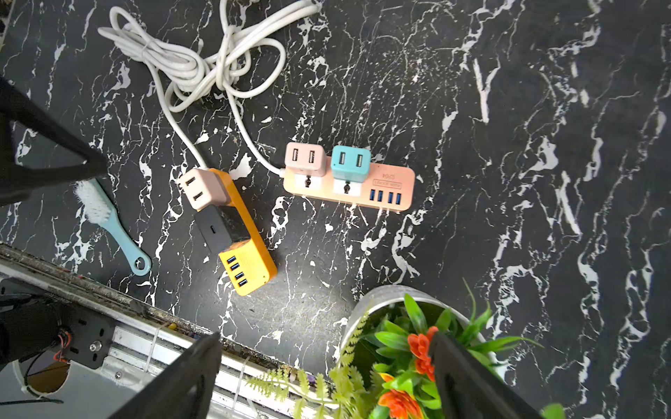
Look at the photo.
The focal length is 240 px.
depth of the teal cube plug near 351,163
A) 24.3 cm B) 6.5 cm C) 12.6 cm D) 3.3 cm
A

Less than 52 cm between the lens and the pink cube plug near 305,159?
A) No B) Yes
B

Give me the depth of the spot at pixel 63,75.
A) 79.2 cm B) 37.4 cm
B

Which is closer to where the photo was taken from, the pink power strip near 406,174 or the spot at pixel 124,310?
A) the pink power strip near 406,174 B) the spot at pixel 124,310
A

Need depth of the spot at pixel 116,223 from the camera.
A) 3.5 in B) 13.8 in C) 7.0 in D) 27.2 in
B

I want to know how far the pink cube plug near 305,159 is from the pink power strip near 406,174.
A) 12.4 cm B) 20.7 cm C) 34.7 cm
A

